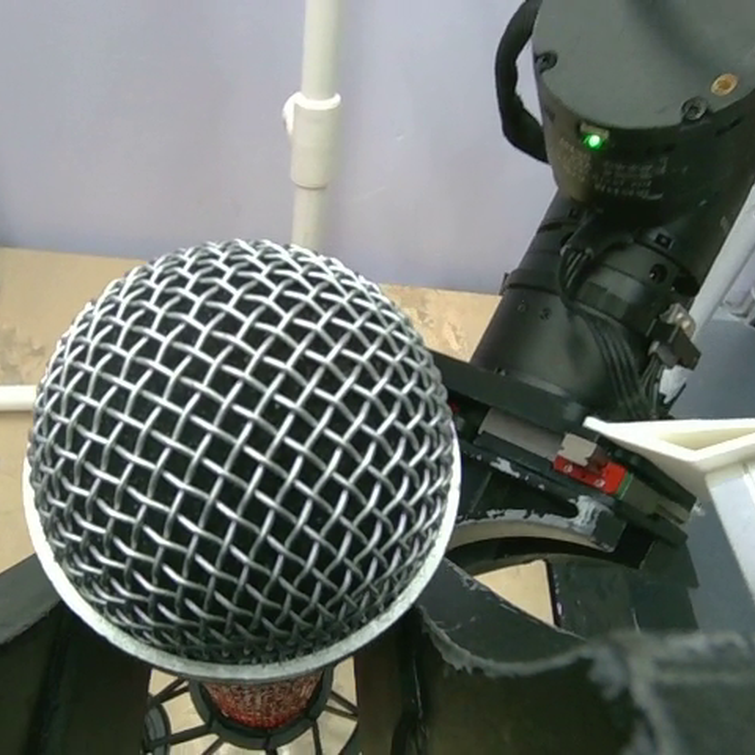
Query: Check whether the width of the microphone is under 0.071 m. Answer yes or no.
Result: yes
